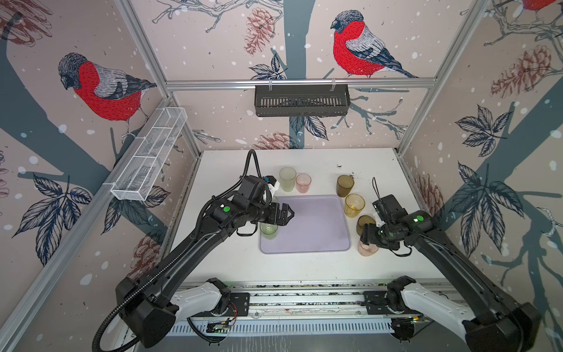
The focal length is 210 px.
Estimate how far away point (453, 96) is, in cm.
96.4
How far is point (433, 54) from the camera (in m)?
0.872
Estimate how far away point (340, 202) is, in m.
1.001
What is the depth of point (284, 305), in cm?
75.4
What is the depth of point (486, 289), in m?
0.414
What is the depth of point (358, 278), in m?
0.803
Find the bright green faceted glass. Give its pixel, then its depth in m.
(269, 231), 0.914 m
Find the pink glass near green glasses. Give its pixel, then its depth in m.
(303, 181), 1.056 m
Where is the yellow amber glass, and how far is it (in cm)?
(354, 203), 98.1 cm
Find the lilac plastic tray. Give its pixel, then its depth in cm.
(315, 223), 94.3 cm
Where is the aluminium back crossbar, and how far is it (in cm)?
(172, 84), 96.4 cm
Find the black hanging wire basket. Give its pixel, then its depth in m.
(270, 101), 0.952 m
